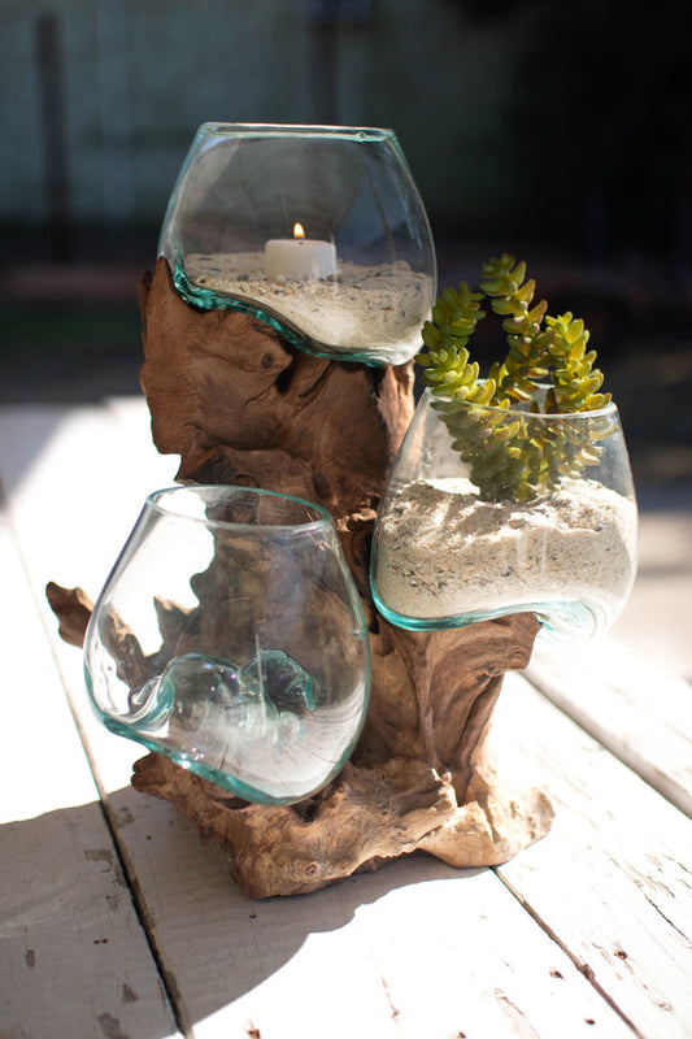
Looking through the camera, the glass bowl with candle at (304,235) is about 88.1cm away.
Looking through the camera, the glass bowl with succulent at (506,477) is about 82.3cm away.
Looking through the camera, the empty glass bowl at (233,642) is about 77.4cm away.
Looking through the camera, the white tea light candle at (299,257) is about 86.6cm away.
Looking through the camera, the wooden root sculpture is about 91.9cm away.
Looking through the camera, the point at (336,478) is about 93.6cm away.
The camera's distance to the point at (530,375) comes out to 88.1cm.
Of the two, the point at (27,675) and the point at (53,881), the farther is the point at (27,675).
